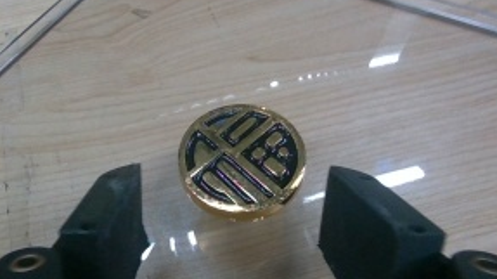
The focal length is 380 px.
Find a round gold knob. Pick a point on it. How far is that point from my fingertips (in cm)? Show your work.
Where the fingertips would meet: at (231, 207), depth ≈ 11.4 cm
Round gold knob: at (241, 149), depth ≈ 9.8 cm
Forward = object depth - fingertip depth = 9.8 - 11.4 = -1.6 cm
Right of the fingertips ≈ 0.1 cm
Down from the fingertips ≈ -1.6 cm
Straight-line distance = √(forward² + right² + down²) = √((-1.6)² + 0.1² + (-1.6)²) = 2.3 cm
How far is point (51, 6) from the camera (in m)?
0.19
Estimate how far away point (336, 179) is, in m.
0.09
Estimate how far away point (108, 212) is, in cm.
7.6
